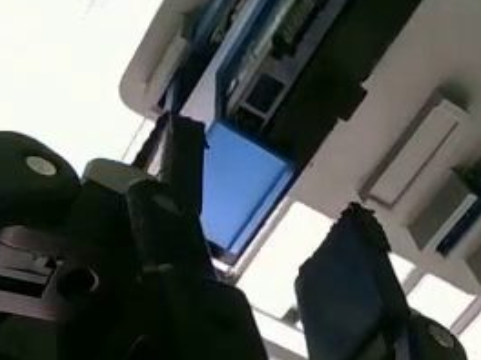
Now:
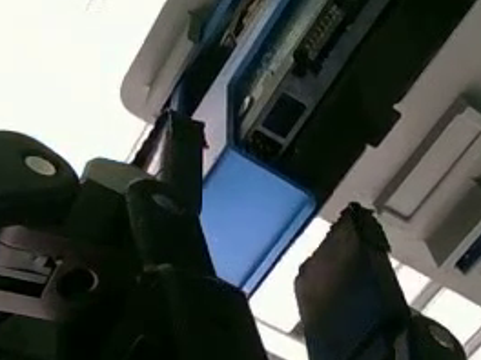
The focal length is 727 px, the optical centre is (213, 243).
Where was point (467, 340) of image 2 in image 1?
[453, 327]
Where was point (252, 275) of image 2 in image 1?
[236, 241]
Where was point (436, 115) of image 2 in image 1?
[415, 108]
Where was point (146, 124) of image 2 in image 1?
[144, 119]
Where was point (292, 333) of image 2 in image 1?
[284, 319]
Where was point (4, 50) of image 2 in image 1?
[9, 50]
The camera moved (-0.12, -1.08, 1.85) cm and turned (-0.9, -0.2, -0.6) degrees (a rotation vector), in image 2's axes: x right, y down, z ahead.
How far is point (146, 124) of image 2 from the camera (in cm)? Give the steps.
Match in image 1: (144, 119)
Lens distortion: small
With the camera's turn undone = (144, 119) rotated by (0.9, 0.2, 0.6) degrees = (148, 107)
Disparity in y = 107 − 124 = -17 px
Pixels from centre = 107 − 243 = -136 px
Depth = (focal length × move down − pixels from centre × move ahead) / disparity = (727 × (-1.08) − (-136) × 1.85) / (-17) = (-785.16 − (-251.6)) / (-17) = -533.56 / (-17) = 31.4 cm
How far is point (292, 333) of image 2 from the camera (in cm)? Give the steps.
Match in image 1: (284, 319)
Lens distortion: small
With the camera's turn undone = (284, 319) rotated by (0.9, 0.2, 0.6) degrees = (286, 308)
Disparity in y = 308 − 333 = -25 px
Pixels from centre = 308 − 243 = 65 px
Depth = (focal length × move down − pixels from centre × move ahead) / disparity = (727 × (-1.08) − 65 × 1.85) / (-25) = (-785.16 − 120.25) / (-25) = -905.41 / (-25) = 36.2 cm
